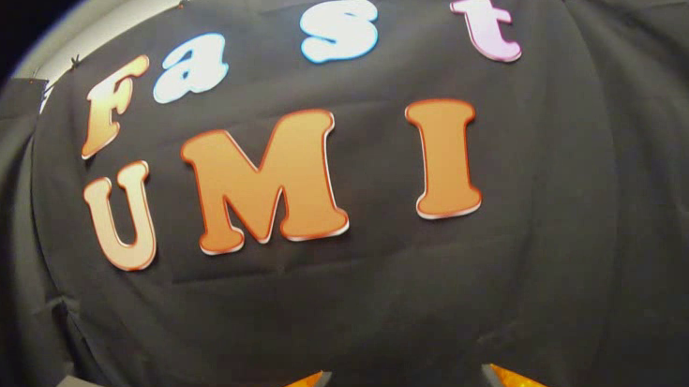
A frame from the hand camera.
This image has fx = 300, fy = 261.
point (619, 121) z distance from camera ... 622mm
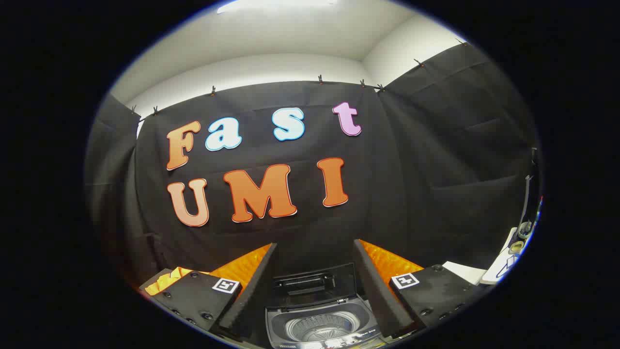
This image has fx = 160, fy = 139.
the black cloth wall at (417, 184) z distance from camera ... 951mm
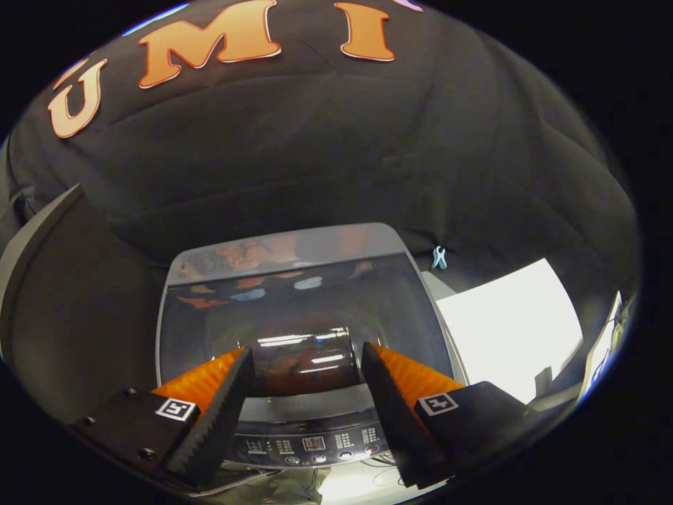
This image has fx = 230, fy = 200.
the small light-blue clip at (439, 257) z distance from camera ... 1169mm
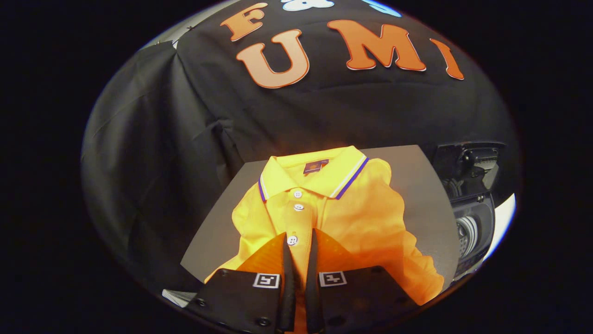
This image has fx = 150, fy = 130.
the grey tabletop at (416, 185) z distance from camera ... 192mm
